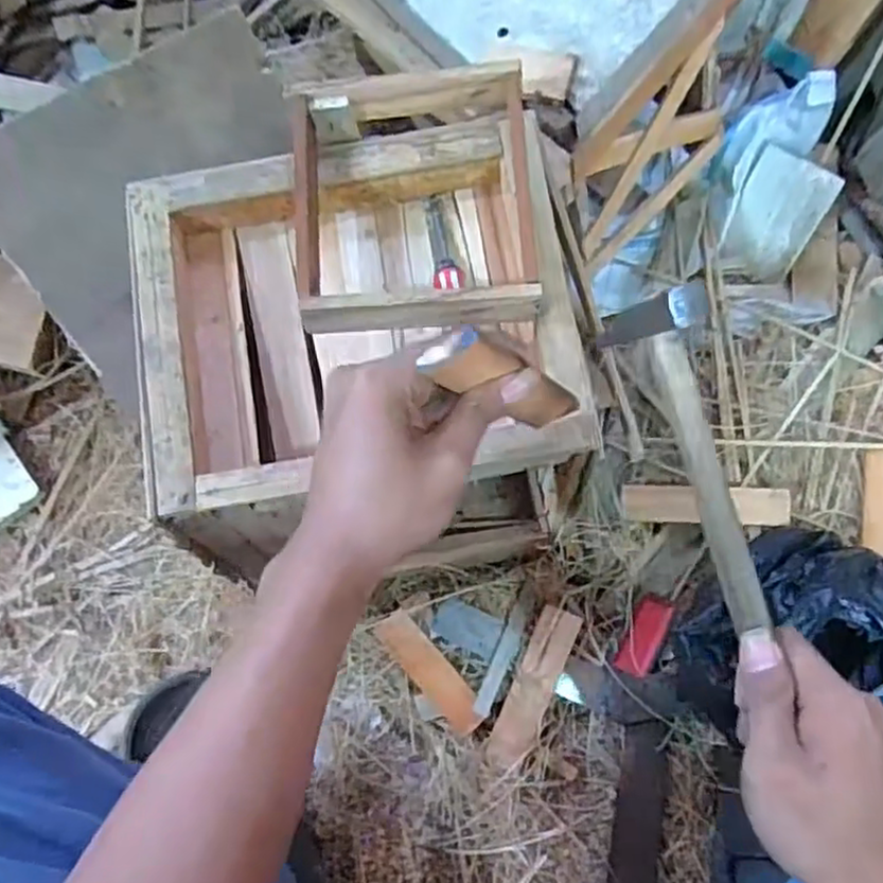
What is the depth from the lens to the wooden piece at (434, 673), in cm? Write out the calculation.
Edges: (385, 618), (476, 729)
Real size across the line of sight ≈ 13.1 cm
Apparent size = √((476 − 385)² + (729 − 618)²) = 144 px
Focal length ≈ 740 px
Distance = focal length × real size ÷ apparent size = 740 × 13.1 ÷ 144 = 67.3 cm
